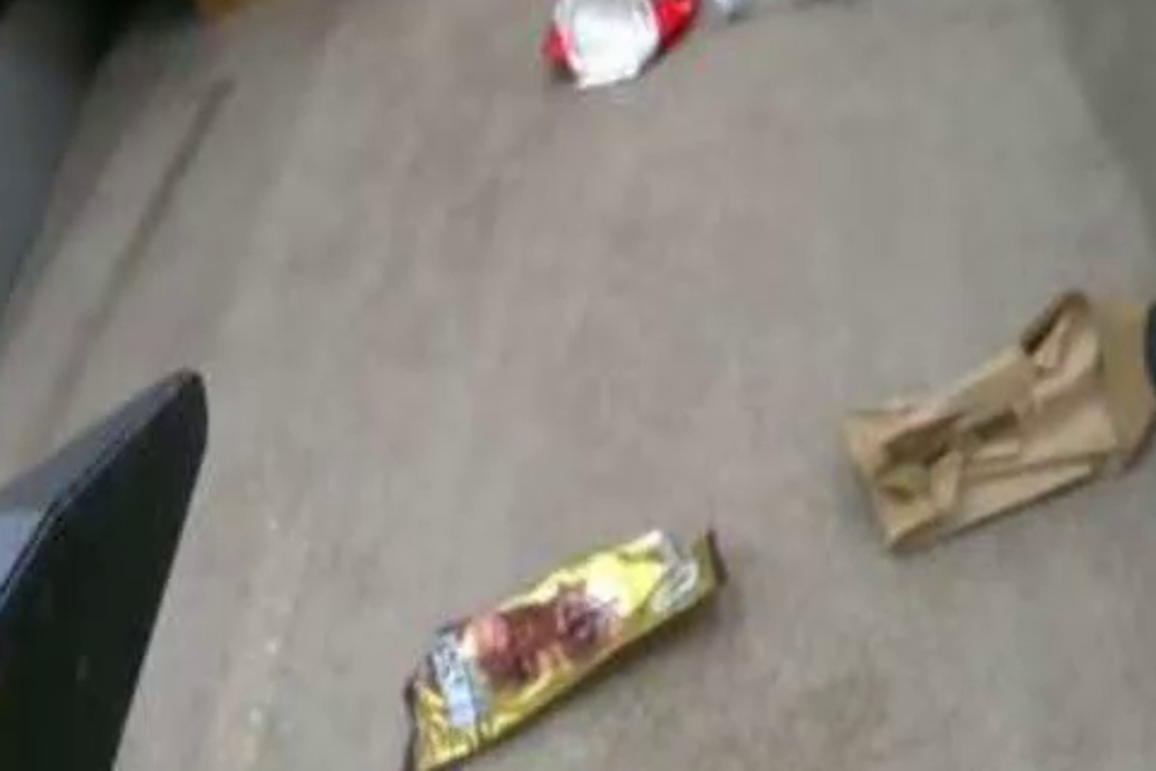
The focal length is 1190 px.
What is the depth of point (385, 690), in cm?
75.1
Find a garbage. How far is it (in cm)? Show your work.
Pixel: (558, 649)
Opposite edges: (406, 717), (717, 555)
Apparent span = sqrt((717 - 406)^2 + (717 - 555)^2) = 351 px
Real span ≈ 20.2 cm
Distance = focal length * real span / apparent span = 1190 * 20.2 / 351 = 68.5 cm
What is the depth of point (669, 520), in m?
0.76
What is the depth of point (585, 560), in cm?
73.6
